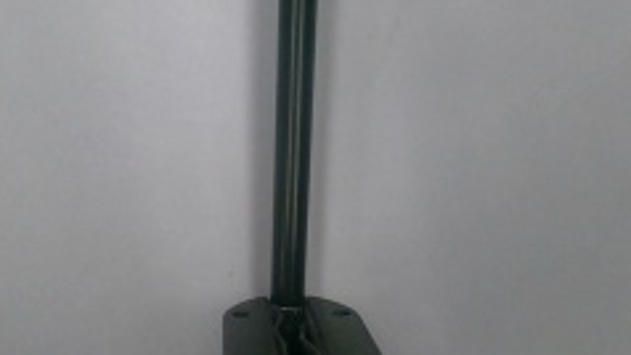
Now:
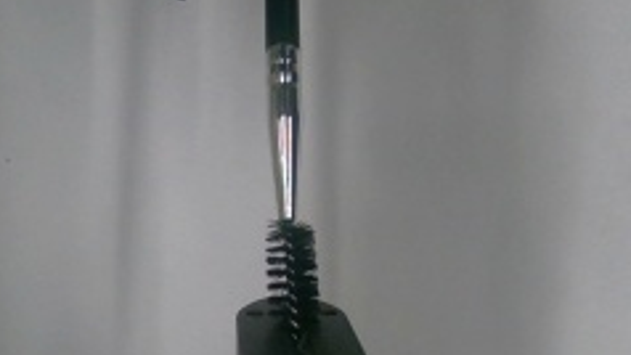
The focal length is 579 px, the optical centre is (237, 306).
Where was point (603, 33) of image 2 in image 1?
out of view
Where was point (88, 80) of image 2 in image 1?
out of view
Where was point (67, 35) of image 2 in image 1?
out of view
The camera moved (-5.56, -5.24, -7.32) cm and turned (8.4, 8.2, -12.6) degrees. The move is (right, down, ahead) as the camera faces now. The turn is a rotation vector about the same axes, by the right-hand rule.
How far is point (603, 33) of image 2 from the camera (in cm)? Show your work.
Same point in image 1: out of view, so can't triangulate
Estimated depth ≈ 16.6 cm
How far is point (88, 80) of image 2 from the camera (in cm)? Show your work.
Same point in image 1: out of view, so can't triangulate
Estimated depth ≈ 15.9 cm
